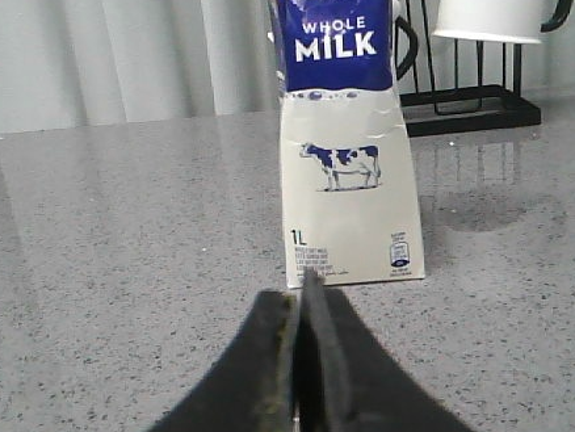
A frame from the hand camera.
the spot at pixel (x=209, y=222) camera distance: 45.9 centimetres
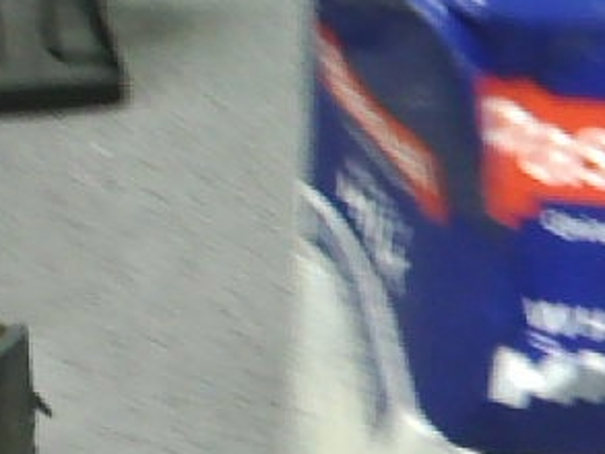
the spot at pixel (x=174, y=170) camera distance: 42.1 centimetres
